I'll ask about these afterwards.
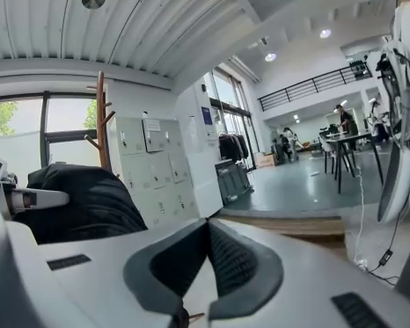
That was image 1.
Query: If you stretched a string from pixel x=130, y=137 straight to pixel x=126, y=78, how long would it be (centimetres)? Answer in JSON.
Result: {"answer_cm": 115}
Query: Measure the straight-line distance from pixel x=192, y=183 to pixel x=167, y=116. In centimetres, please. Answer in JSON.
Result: {"answer_cm": 131}
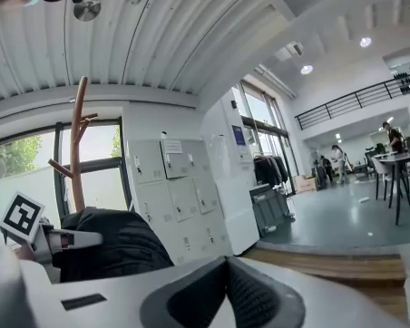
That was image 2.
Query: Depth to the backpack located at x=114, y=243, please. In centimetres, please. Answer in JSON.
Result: {"answer_cm": 25}
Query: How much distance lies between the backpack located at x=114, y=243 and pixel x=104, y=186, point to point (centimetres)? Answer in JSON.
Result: {"answer_cm": 179}
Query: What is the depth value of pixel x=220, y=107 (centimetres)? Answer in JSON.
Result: {"answer_cm": 291}
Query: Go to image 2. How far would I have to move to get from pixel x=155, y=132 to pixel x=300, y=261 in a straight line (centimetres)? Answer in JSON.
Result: {"answer_cm": 245}
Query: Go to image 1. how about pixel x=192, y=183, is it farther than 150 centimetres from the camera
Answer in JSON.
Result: {"answer": true}
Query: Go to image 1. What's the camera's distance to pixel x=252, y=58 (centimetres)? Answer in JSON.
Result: {"answer_cm": 503}
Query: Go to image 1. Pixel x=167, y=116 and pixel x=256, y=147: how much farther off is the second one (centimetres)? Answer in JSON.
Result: {"answer_cm": 343}
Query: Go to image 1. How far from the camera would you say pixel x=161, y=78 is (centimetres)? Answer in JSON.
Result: {"answer_cm": 215}
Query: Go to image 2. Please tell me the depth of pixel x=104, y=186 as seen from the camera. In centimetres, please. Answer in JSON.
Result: {"answer_cm": 164}
